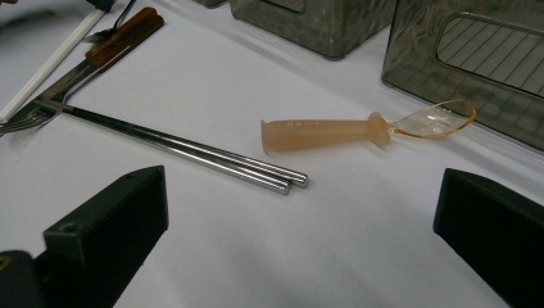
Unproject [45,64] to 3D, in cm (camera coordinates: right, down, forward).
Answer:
(-23.5, -9.4, 28.8)

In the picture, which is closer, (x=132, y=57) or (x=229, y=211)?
(x=229, y=211)

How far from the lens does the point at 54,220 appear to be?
166 mm

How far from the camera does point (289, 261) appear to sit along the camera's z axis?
137 mm

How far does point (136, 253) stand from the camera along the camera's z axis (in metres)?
0.072

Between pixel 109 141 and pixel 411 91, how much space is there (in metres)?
0.222

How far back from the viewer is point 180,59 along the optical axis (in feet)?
0.870

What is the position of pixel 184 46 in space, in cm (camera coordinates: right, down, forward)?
(-8.8, -11.0, 28.1)

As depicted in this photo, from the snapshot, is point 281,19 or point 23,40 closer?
point 281,19

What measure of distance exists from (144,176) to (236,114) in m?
0.134

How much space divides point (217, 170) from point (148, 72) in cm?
14.2

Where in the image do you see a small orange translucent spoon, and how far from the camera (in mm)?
(321,134), 174 mm

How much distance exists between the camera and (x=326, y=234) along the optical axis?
14.4 centimetres

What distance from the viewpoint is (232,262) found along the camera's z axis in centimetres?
14.0

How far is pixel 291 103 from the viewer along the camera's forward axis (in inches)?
8.24

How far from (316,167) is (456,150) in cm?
8.5

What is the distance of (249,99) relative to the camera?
0.217 meters

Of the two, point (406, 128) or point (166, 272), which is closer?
point (166, 272)
